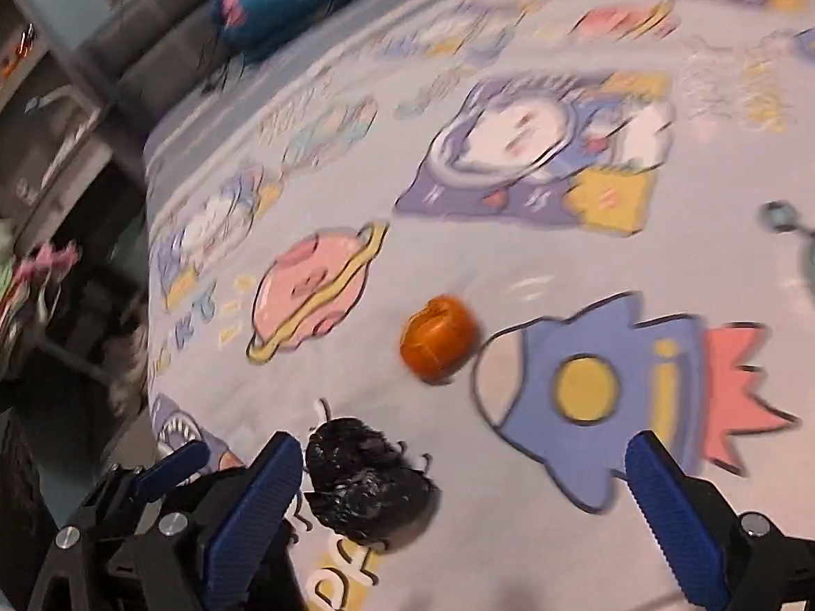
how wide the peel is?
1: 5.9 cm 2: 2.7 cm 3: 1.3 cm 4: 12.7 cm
1
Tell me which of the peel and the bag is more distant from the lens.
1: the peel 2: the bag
1
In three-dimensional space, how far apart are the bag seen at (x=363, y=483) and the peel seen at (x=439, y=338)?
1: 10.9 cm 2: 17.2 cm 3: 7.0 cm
1
